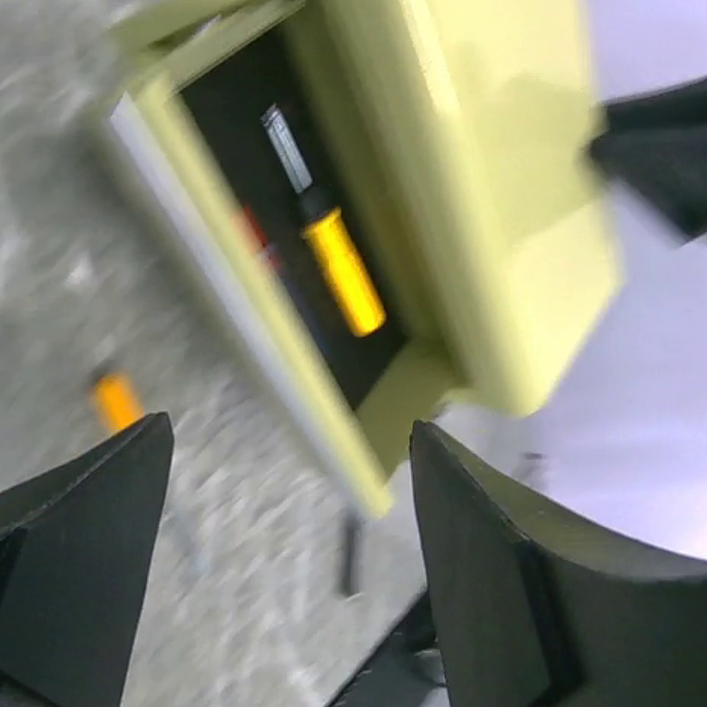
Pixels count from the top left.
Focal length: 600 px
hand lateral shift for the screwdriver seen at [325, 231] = 1 cm right
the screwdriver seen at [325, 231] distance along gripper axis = 19 cm
